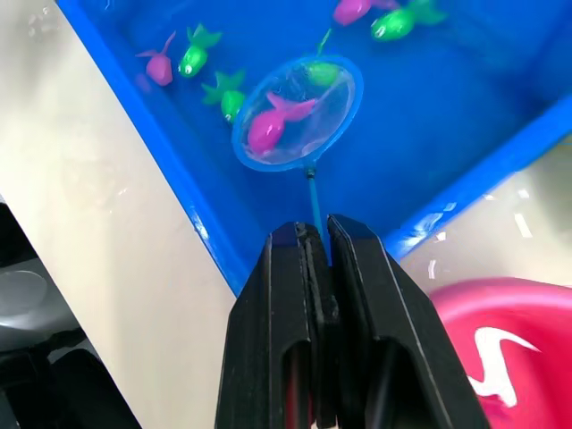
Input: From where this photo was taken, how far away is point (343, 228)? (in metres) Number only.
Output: 0.080
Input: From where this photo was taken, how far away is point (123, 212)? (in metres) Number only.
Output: 0.243
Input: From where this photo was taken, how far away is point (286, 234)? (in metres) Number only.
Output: 0.081
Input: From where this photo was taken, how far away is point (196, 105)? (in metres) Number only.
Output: 0.225
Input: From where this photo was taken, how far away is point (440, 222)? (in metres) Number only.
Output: 0.126
